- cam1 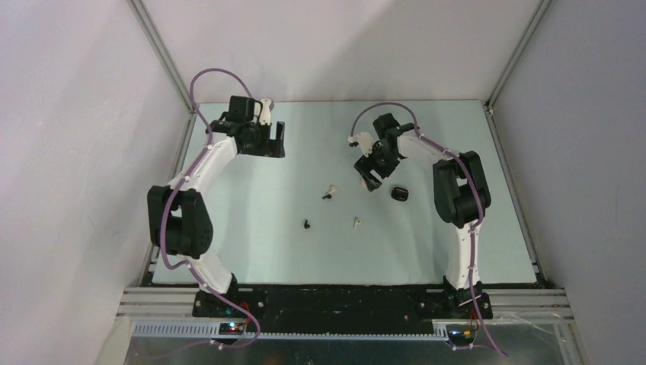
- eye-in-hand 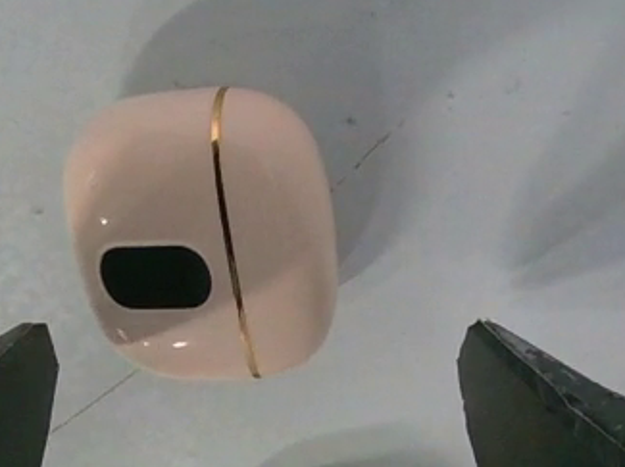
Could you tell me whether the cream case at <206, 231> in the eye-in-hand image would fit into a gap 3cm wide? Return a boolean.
False
